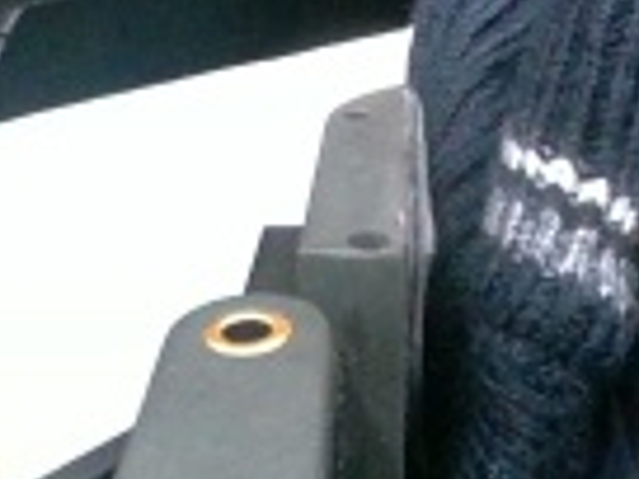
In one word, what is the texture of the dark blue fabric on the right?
Knitted
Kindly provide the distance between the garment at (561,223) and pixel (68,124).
28.3 cm
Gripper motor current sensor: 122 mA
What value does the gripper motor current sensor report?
The gripper motor current sensor reports 122 mA.
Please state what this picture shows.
The picture shows gray gripper parts next to a dark knitted fabric item, with a bright white surface behind them.
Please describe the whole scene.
Gray gripper parts, one of which has a gold-colored ring around a hole, extend upward from the bottom of the view. A dark blue knitted item with white markings fills the right side. A bright white surface lies to the left, with a dark area above it.
